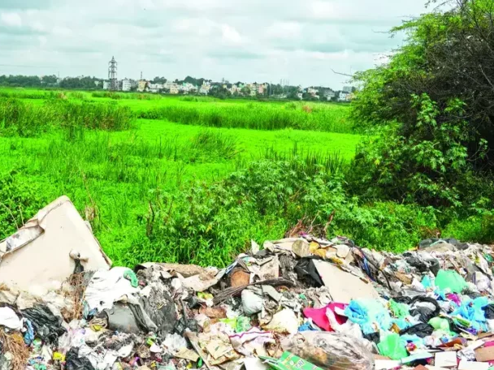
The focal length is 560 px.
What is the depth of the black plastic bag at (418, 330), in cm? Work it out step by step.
Edges: (400, 334), (428, 323)
Real size ≈ 27.0 cm
Size in the image = √((428 − 400)² + (334 − 323)²) = 30 px
Distance from the camera = focal length × real size / size in the image = 560 × 27.0 / 30 = 504.0 cm
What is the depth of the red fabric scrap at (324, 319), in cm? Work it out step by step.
Edges: (302, 314), (346, 304)
Real size ≈ 40.8 cm
Size in the image = √((346 − 302)² + (314 − 304)²) = 45 px
Distance from the camera = focal length × real size / size in the image = 560 × 40.8 / 45 = 507.7 cm
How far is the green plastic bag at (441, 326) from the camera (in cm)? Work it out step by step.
Edges: (428, 323), (450, 323)
Real size ≈ 20.0 cm
Size in the image = 450 − 428 = 22 px
Distance from the camera = focal length × real size / size in the image = 560 × 20.0 / 22 = 509.1 cm
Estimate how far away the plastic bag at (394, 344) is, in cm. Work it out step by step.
Edges: (376, 346), (406, 346)
Real size ≈ 24.5 cm
Size in the image = 406 − 376 = 30 px
Distance from the camera = focal length × real size / size in the image = 560 × 24.5 / 30 = 457.3 cm
